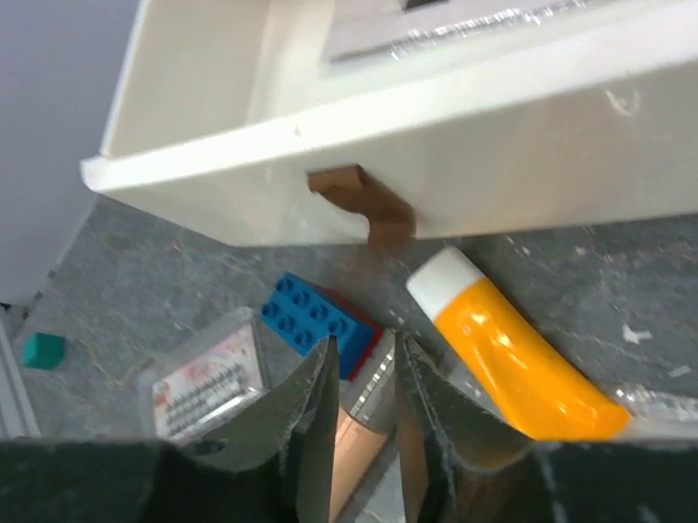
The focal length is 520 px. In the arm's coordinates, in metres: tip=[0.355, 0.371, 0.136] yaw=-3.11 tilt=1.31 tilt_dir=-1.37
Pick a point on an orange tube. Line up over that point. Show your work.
Orange tube: pixel (548, 401)
Where the gripper would land: (505, 405)
Gap right in the image ≈ 0.024 m
Gap up in the image ≈ -0.002 m
Image right, in the arm's axes = (cos(yaw), sin(yaw)) = (cos(-3.11), sin(-3.11)) = (-1.000, -0.032)
Image up, in the arm's axes = (-sin(yaw), cos(yaw)) = (0.032, -1.000)
Move = gap right × image right + gap up × image up = 0.024 × (-1.000, -0.032) + (-0.002) × (0.032, -1.000) = (-0.024, 0.001) m
Goal = tip + move = (0.355, 0.371) + (-0.024, 0.001) = (0.331, 0.372) m
Length of the move = √((-0.024)² + 0.001²) = 0.024 m
Already lined up (within 0.02 m)? 0.024 ≥ 0.02, so no
